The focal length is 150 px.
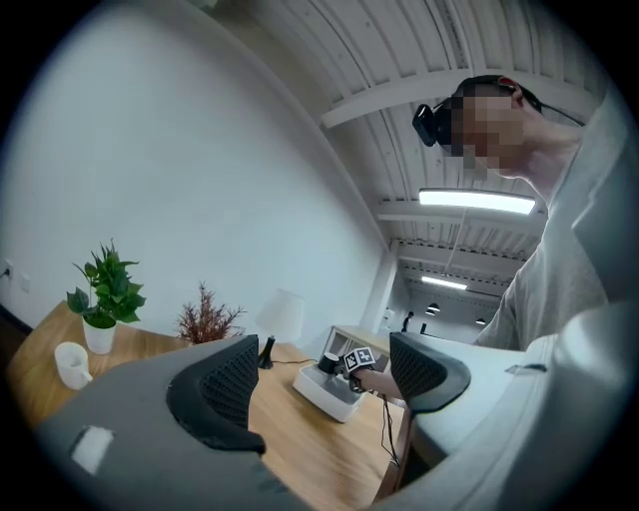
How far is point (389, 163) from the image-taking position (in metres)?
1.61

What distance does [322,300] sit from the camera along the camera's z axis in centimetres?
184.2

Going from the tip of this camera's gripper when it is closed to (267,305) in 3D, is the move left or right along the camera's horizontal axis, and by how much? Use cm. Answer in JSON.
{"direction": "left", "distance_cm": 23.2}

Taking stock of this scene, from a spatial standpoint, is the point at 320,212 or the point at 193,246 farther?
the point at 320,212

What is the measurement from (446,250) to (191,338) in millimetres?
3830

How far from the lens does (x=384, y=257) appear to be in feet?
10.42

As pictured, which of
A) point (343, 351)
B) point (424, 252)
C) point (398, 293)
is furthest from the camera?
point (398, 293)

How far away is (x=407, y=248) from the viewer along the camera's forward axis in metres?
3.16

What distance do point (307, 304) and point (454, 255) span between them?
120.32 inches

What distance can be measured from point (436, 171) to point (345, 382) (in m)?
2.18

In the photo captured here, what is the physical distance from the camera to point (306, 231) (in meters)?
1.50

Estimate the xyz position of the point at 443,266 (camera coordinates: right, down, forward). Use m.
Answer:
(3.174, 0.272, 3.304)

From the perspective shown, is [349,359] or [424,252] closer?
[349,359]

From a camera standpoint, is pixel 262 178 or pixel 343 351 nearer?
pixel 262 178

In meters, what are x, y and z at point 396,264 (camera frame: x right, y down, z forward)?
(1.692, 0.191, 3.202)

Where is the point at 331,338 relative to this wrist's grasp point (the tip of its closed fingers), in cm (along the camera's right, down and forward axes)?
(13.4, 113.4, 189.7)

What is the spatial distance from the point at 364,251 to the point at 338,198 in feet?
3.60

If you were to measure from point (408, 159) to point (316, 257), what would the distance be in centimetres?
159.6

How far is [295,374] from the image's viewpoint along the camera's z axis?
597mm

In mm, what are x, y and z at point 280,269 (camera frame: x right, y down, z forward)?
(-378, 121, 1324)

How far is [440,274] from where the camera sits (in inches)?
142.23

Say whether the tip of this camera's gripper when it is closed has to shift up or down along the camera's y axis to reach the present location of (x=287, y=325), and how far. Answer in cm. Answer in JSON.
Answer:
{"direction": "down", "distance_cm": 22.7}

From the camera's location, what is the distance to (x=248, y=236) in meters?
1.07

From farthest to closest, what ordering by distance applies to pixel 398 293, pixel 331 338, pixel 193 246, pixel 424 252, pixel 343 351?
pixel 398 293, pixel 424 252, pixel 343 351, pixel 331 338, pixel 193 246

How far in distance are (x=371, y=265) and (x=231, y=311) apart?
2499 millimetres

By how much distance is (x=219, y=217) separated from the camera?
902mm

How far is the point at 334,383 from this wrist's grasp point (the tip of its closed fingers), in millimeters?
652
